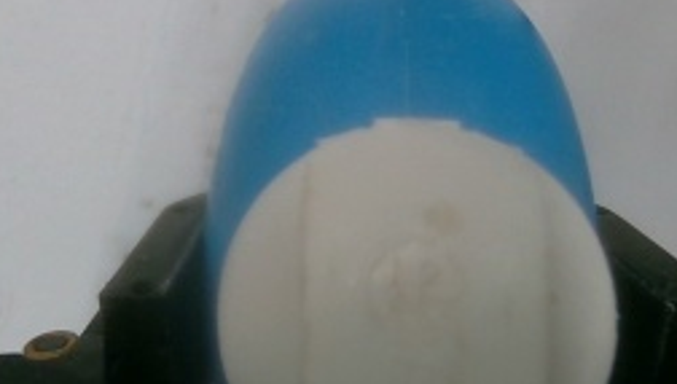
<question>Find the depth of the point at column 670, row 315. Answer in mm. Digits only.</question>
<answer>70</answer>
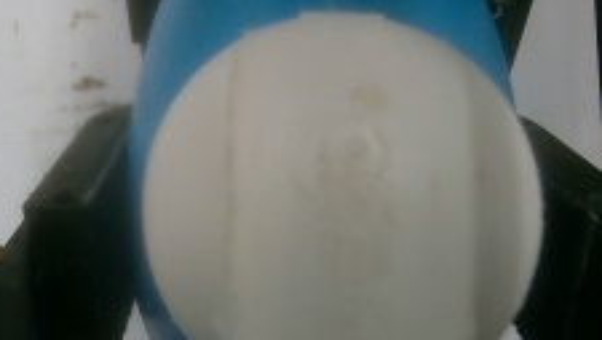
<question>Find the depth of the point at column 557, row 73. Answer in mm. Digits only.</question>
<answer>274</answer>
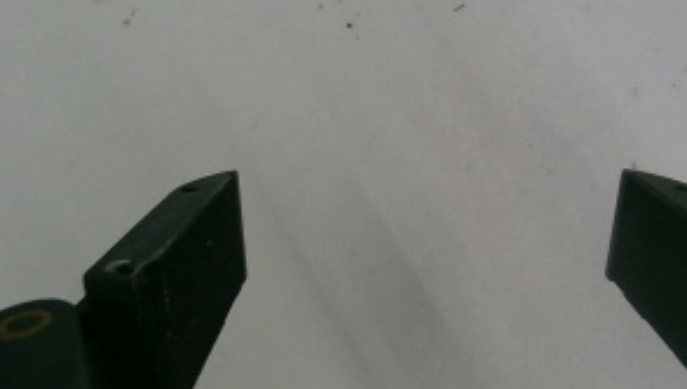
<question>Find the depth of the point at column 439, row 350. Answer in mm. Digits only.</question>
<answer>167</answer>
